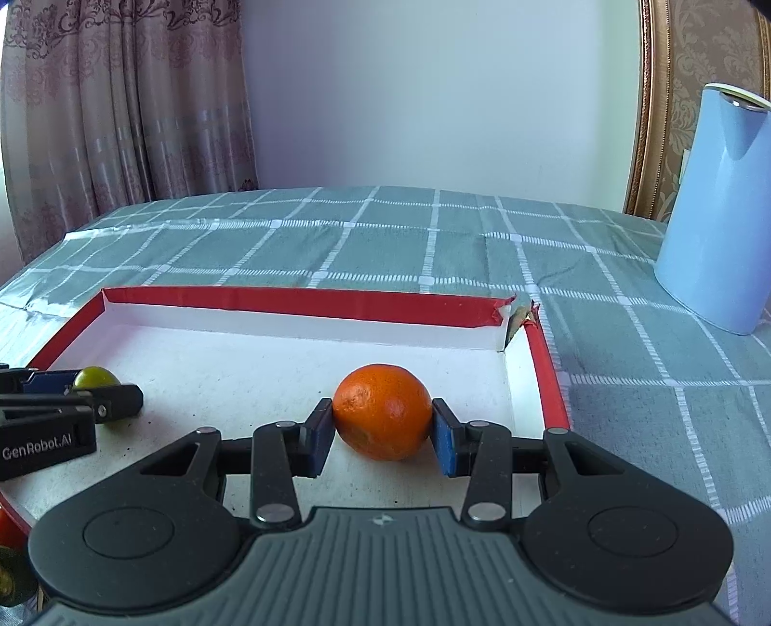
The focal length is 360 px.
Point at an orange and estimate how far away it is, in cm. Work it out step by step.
Location: (382, 412)
Opposite edges: (382, 364), (382, 461)
Apparent size = 461 − 364 = 97 px
Actual size ≈ 3.5 cm
Depth = focal length × actual size / apparent size = 360 × 3.5 / 97 = 13.0 cm
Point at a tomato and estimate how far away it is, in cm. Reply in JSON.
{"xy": [95, 377], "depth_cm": 15.5}
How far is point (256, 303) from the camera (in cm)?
22.5
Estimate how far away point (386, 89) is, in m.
0.879
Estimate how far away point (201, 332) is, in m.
0.237
